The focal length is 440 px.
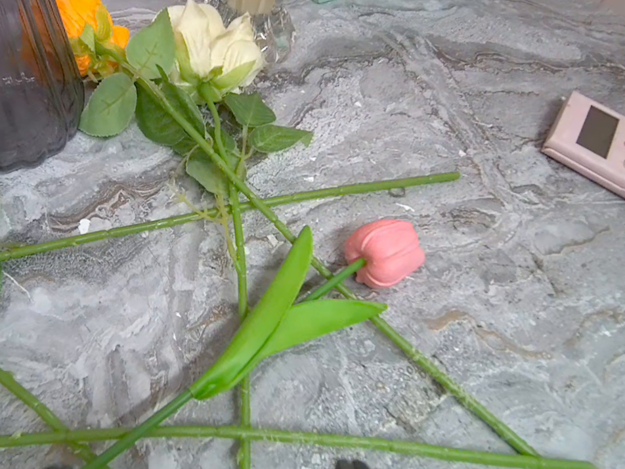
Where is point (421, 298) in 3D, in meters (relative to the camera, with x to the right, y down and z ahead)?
(0.061, 0.036, 0.291)

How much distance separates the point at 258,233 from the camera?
10.99 inches

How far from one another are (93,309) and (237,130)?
0.479ft

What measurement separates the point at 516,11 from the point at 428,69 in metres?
0.167

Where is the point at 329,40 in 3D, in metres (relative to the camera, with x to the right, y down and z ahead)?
(0.012, -0.164, 0.411)

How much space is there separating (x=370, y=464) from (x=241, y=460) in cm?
6.5

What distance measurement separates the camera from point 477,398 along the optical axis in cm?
26.7

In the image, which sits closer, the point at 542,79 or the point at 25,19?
the point at 25,19

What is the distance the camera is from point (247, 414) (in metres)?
0.209

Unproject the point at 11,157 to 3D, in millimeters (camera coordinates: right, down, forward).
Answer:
(-183, -45, 235)

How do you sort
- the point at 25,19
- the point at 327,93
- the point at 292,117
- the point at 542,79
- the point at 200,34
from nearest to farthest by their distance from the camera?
1. the point at 25,19
2. the point at 200,34
3. the point at 292,117
4. the point at 327,93
5. the point at 542,79

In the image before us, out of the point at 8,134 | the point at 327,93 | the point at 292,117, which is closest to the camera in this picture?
the point at 8,134

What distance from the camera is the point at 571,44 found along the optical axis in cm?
50.9

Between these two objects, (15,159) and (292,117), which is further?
(292,117)

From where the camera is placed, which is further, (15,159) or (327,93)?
(327,93)

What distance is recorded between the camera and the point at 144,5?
0.369 meters

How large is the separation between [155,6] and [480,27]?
12.53 inches

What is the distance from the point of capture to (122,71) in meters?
0.262

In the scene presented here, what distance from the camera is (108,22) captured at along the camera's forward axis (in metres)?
0.287

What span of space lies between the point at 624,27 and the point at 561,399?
0.441 metres

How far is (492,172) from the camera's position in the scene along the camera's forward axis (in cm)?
37.2

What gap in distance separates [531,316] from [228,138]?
212 millimetres

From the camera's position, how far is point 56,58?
22.4cm
